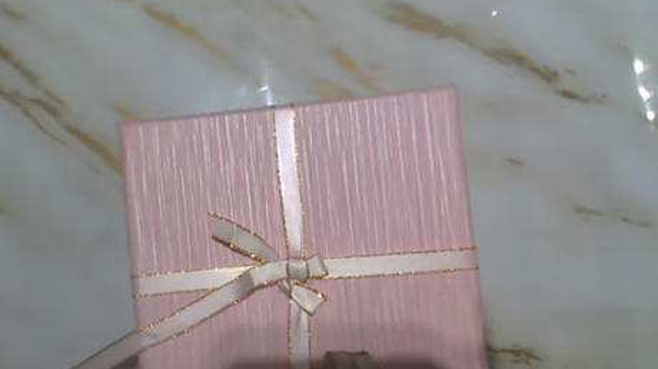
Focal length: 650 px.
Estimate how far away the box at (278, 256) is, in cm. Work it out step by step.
Actual size ≈ 14.7 cm
Opposite edges: (133, 273), (472, 235)
Apparent size = √((472 - 133)² + (273 - 235)²) = 341 px
Depth = focal length × actual size / apparent size = 650 × 14.7 / 341 = 28.0 cm
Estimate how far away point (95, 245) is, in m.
0.358
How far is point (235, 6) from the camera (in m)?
0.362
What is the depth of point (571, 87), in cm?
35.7
